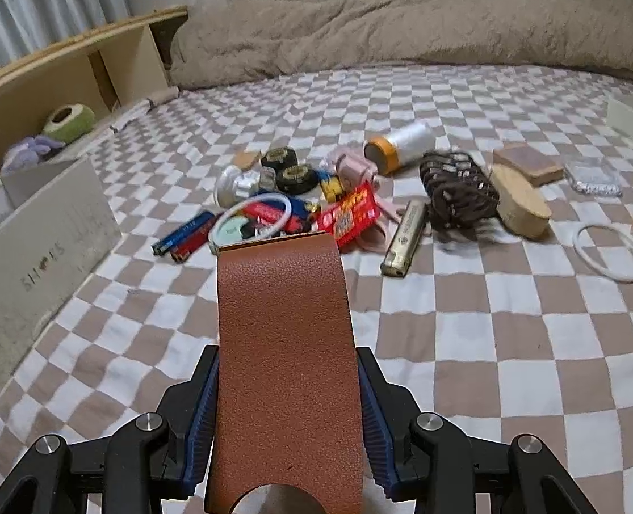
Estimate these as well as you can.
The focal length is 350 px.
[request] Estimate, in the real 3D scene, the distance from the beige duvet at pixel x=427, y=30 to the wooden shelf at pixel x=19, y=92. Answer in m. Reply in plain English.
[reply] The 3D distance between the beige duvet at pixel x=427, y=30 and the wooden shelf at pixel x=19, y=92 comes to 1.16 m.
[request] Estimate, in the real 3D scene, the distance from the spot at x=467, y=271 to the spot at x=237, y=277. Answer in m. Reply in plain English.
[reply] The 3D distance between the spot at x=467, y=271 and the spot at x=237, y=277 comes to 0.19 m.
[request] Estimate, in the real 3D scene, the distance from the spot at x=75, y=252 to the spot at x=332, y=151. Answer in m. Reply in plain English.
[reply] The 3D distance between the spot at x=75, y=252 and the spot at x=332, y=151 comes to 0.34 m.
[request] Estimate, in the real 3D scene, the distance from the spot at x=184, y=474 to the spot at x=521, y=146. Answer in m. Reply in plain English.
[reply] The 3D distance between the spot at x=184, y=474 and the spot at x=521, y=146 comes to 0.46 m.
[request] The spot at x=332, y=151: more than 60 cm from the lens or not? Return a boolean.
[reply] False
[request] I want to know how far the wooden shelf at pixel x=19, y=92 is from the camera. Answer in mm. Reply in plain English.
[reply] The wooden shelf at pixel x=19, y=92 sits 658 mm from the camera.
